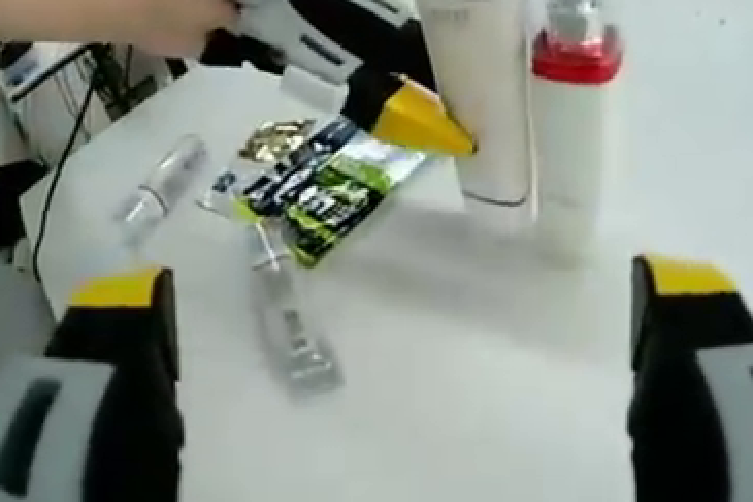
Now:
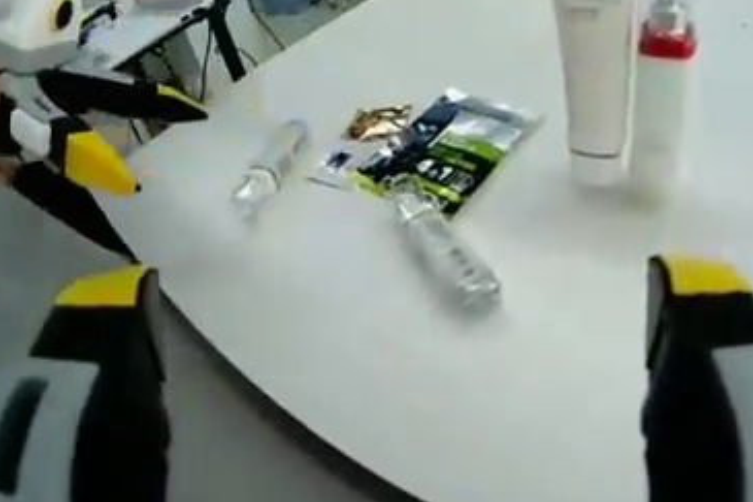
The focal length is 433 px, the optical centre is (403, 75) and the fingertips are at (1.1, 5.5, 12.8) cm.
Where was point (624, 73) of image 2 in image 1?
[517, 98]
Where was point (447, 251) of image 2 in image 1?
[282, 313]
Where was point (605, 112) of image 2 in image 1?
[496, 149]
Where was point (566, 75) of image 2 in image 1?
[443, 98]
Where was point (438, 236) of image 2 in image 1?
[277, 292]
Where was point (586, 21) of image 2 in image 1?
[455, 28]
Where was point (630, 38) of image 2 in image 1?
[519, 52]
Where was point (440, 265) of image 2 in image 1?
[273, 329]
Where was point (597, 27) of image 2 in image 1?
[470, 37]
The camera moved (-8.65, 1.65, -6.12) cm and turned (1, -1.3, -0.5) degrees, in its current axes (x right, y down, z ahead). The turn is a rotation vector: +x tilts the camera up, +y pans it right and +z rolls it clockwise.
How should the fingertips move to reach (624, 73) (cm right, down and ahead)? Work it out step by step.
In image 1: (517, 98)
Lens distortion: too large to triangulate
Estimated depth ≈ 25.6 cm
Right of the camera ≈ 14.4 cm
Down from the camera ≈ -0.2 cm
Offset = (right, down, depth) − fingertips = (14.4, -0.2, 25.6) − (1.1, 5.5, 12.8) = (13.3, -5.7, 12.8) cm
Between the fingers? no
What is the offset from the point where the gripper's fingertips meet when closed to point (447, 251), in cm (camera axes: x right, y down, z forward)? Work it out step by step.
In image 1: (282, 313)
Lens distortion: too large to triangulate
Estimated depth ≈ 25.6 cm
Right of the camera ≈ 2.8 cm
Down from the camera ≈ 11.1 cm
Offset = (right, down, depth) − fingertips = (2.8, 11.1, 25.6) − (1.1, 5.5, 12.8) = (1.7, 5.6, 12.8) cm
Between the fingers? no
